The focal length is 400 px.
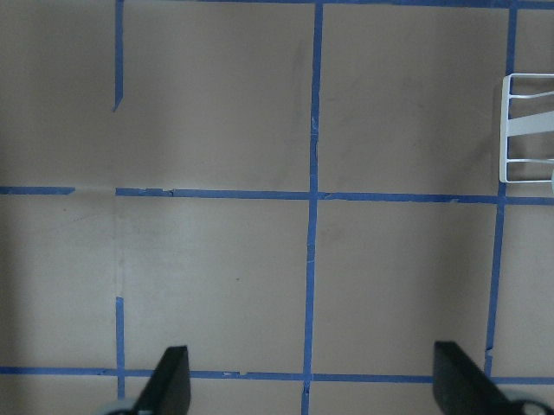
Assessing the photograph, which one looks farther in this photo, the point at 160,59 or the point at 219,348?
the point at 219,348

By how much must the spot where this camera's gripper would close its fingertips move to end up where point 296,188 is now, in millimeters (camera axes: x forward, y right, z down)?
(351, 11, -82)

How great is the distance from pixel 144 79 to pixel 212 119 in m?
0.096

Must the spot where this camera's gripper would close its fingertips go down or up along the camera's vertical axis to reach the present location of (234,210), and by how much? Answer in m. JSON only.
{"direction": "up", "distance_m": 0.054}

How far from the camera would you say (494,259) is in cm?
51.8

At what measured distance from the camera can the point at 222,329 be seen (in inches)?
20.83

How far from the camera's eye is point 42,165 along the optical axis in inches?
20.08

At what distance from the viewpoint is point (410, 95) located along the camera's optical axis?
1.638 ft

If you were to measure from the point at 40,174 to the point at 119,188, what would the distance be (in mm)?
102

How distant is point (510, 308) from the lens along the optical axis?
524 mm

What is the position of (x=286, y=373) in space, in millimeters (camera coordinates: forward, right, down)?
(534, 11, 221)

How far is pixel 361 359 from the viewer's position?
0.532 meters

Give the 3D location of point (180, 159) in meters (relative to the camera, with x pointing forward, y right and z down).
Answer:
(0.509, -0.124, -0.061)

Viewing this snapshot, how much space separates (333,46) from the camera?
1.621 feet

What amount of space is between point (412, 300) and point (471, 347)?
0.102 metres

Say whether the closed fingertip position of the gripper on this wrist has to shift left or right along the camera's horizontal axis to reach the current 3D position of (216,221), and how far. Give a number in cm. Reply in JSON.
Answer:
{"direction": "left", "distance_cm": 9.1}

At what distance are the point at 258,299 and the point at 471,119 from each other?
0.353 meters

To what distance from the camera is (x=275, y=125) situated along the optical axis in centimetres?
50.4

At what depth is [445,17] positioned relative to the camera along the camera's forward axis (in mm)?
490

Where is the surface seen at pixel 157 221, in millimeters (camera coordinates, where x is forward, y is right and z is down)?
(516, -155, 18)

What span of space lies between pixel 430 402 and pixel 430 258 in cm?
19.5

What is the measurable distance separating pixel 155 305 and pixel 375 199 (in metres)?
0.316

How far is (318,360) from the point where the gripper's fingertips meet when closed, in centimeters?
40.1

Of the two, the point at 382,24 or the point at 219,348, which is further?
the point at 219,348
